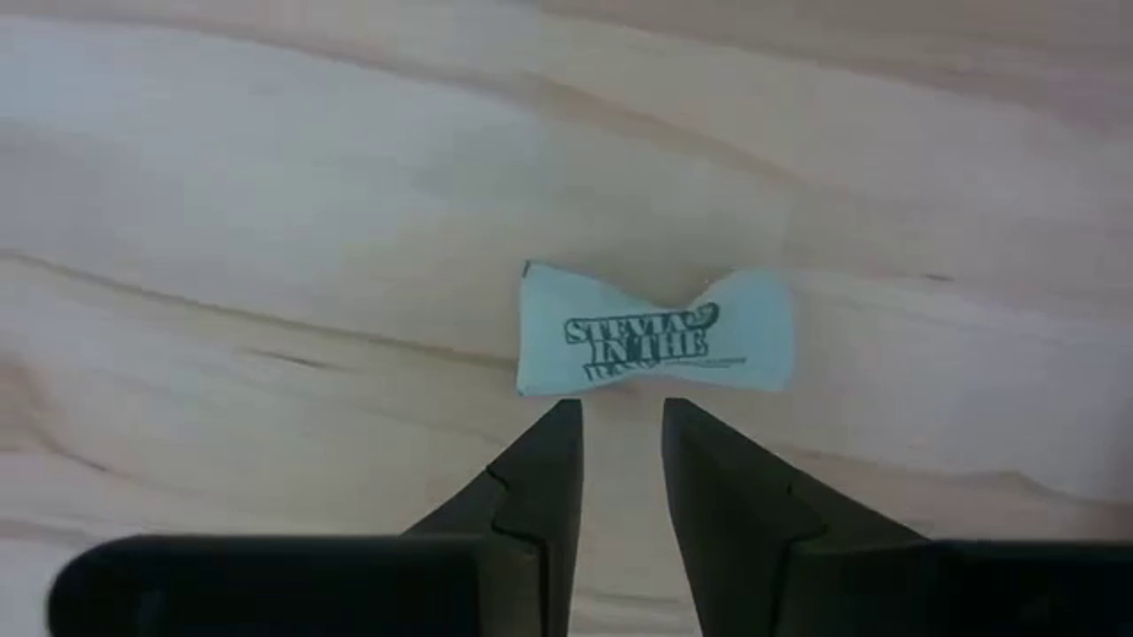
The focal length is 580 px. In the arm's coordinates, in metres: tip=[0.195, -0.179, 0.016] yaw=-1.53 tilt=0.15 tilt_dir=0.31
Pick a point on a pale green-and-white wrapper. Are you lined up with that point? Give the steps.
Pale green-and-white wrapper: at (599, 338)
Where the gripper would land: (618, 378)
Offset right in the picture ≈ -0.005 m
Offset up in the picture ≈ 0.009 m
Picture right, in the arm's axes = (cos(yaw), sin(yaw)) = (cos(-1.53), sin(-1.53)) = (0.041, -0.999)
Picture up, in the arm's axes = (-sin(yaw), cos(yaw)) = (0.999, 0.041)
Move = offset right × picture right + offset up × picture up = -0.005 × (0.041, -0.999) + 0.009 × (0.999, 0.041) = (0.009, 0.005) m
Target = tip + move = (0.195, -0.179) + (0.009, 0.005) = (0.204, -0.174) m
Length of the move = √(0.009² + 0.005²) = 0.010 m
Lined up (within 0.02 m)? 0.010 < 0.02, so yes
